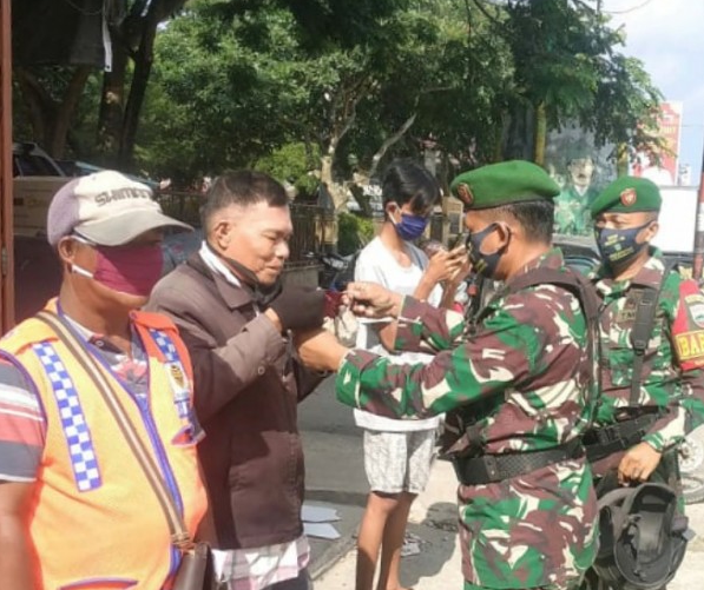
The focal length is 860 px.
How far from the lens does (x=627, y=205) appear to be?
12.0 ft

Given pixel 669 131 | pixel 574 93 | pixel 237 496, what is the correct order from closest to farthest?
pixel 237 496, pixel 574 93, pixel 669 131

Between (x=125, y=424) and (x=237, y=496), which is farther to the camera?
(x=237, y=496)

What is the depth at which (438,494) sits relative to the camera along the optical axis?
5571mm

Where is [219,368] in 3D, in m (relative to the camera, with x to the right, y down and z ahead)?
(-0.30, 0.17, 1.98)

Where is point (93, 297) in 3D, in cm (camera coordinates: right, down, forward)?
(-51, 0, 171)

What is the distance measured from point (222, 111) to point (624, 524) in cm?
2108

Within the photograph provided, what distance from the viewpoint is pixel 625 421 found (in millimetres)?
3495

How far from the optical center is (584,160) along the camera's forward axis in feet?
84.5

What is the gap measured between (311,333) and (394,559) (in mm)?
1928

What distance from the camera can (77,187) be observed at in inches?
67.6

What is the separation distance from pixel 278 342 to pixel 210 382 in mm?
190

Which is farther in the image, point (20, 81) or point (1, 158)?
point (20, 81)

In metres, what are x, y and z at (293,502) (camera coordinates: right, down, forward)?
(-0.16, 0.55, 2.29)

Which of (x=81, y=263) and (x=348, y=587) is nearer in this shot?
(x=81, y=263)

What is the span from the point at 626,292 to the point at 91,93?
23719mm

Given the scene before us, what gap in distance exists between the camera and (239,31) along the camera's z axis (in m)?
10.1

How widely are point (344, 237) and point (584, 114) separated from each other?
41.0 feet

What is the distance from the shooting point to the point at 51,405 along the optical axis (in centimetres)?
153

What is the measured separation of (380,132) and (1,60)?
22.1 m

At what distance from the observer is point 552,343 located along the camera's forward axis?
7.34 feet

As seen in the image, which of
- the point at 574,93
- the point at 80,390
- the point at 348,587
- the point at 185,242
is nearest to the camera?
the point at 80,390

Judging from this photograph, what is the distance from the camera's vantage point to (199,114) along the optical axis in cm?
2400
